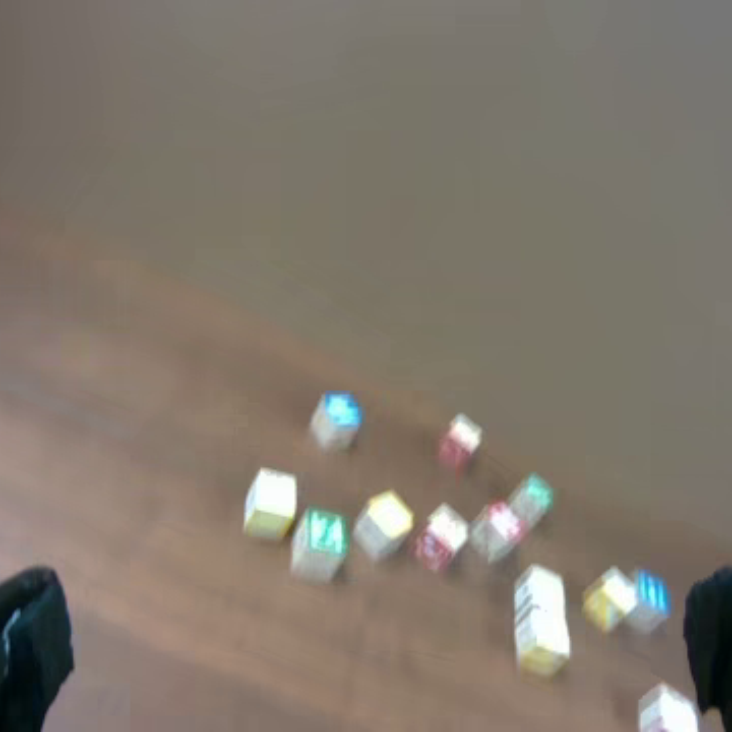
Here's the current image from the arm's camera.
A guess about which side of the cream cube at column 383, row 525 the yellow-faced cube at column 271, row 499 is on turned out correct. Which side was guessed, left or right?
left
Which side of the yellow-faced cube at column 271, row 499 is the cream cube at column 383, row 525 not on, left or right?
left
